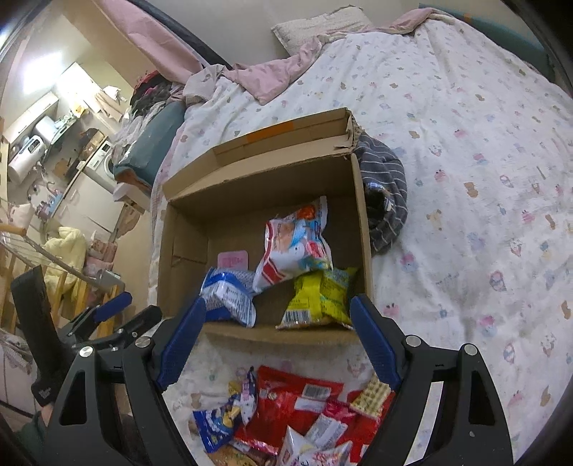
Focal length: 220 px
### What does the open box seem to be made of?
cardboard

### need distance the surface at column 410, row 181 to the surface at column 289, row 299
~25.2 centimeters

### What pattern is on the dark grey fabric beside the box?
stripes

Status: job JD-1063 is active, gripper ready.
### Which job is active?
JD-1063

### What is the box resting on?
a bed with a white patterned cover

